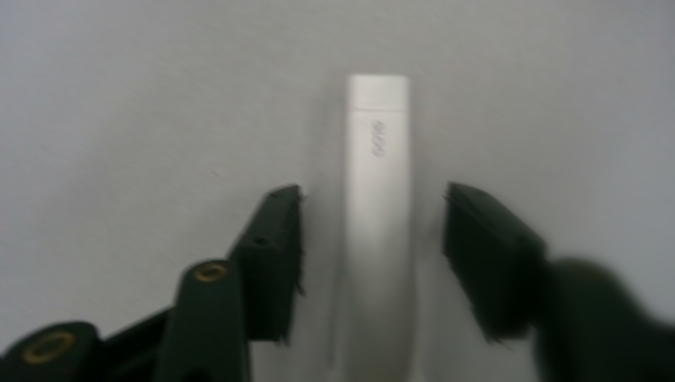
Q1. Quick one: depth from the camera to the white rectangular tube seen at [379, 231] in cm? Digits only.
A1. 10

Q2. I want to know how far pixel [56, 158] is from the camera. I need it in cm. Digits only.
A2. 12

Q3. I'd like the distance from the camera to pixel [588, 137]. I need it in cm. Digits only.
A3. 12

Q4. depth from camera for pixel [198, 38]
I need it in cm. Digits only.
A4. 13

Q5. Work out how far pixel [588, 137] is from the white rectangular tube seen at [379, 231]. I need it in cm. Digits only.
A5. 9

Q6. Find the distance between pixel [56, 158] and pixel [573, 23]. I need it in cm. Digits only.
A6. 20

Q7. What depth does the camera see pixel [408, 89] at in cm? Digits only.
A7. 11

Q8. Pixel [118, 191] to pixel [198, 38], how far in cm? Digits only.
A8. 6

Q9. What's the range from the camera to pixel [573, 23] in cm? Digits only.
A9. 13

